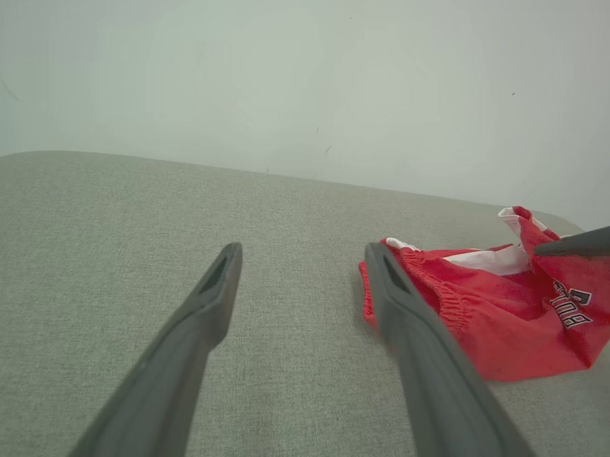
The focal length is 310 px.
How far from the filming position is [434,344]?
68mm

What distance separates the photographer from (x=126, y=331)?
0.210 metres

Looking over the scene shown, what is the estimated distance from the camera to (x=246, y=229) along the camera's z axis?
32.3 centimetres

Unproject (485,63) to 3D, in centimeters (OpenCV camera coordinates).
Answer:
(36.3, -33.3, 60.7)

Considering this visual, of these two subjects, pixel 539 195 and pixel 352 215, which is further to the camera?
pixel 539 195

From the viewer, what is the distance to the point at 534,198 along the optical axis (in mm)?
841

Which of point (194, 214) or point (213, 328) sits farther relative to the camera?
point (194, 214)

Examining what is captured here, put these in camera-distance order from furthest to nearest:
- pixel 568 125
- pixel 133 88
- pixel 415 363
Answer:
pixel 568 125 > pixel 133 88 > pixel 415 363

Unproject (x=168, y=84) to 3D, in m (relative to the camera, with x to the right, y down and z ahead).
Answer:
(-0.242, -0.255, 0.528)

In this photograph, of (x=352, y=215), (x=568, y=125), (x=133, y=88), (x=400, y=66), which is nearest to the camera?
(x=352, y=215)

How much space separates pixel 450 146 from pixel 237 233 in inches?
23.10

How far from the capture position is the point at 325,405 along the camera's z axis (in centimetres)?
20.5

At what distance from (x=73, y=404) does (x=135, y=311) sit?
0.218ft

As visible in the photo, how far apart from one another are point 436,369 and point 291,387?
0.545 ft

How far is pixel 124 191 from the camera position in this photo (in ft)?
1.116

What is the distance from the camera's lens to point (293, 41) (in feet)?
1.727

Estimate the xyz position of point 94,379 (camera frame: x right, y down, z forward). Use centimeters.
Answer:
(-12.7, 9.2, 18.3)

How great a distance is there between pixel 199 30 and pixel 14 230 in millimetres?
411

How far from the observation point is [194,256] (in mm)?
276

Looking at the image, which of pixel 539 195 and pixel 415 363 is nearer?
pixel 415 363

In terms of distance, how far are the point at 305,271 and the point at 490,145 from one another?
652 mm

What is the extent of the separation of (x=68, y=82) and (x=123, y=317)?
1.652ft

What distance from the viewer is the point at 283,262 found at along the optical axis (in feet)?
0.961
